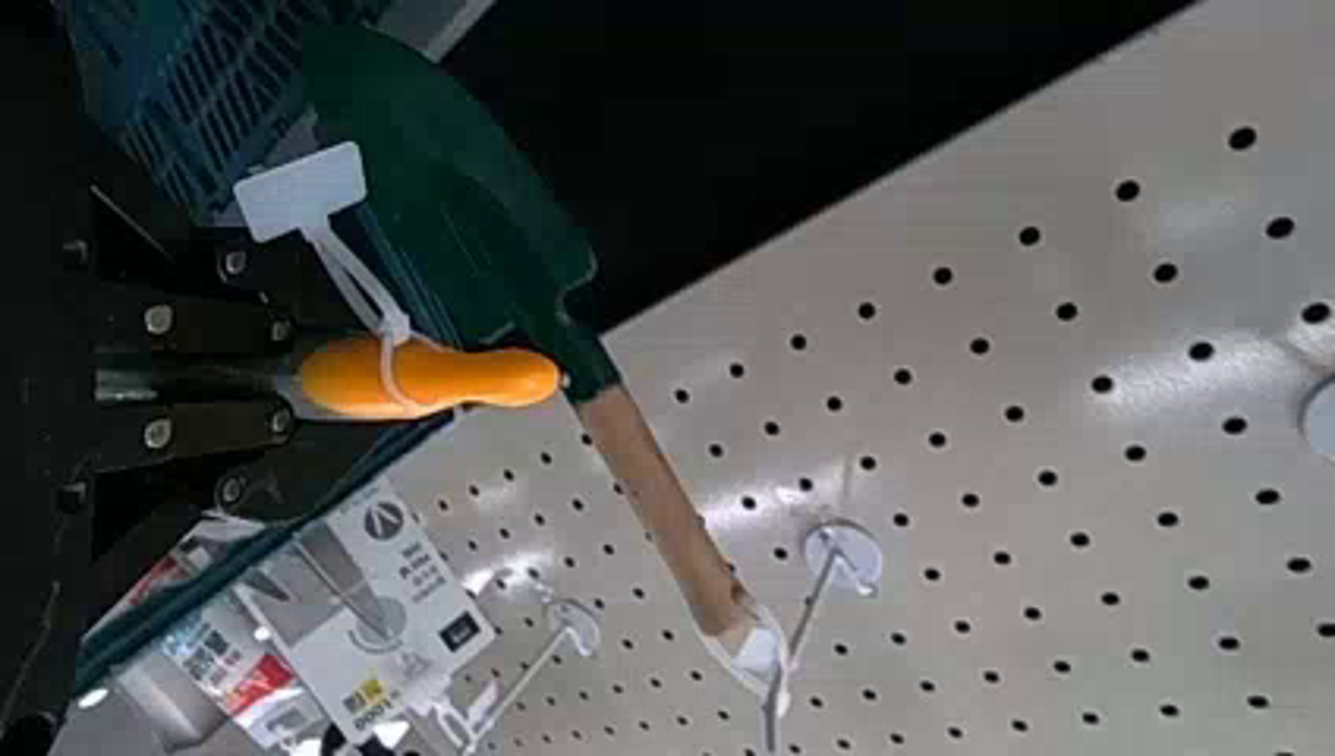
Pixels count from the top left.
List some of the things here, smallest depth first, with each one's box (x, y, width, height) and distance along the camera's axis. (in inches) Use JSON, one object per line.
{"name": "green garden trowel", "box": [302, 25, 457, 637], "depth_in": 7.6}
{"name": "teal plastic basket", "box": [66, 0, 324, 224], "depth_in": 11.2}
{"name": "metal pegboard hook", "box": [762, 520, 123, 236], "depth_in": 11.6}
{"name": "white price tag", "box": [239, 479, 255, 264], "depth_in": 11.8}
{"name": "metal pegboard hook", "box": [438, 598, 163, 155], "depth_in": 15.1}

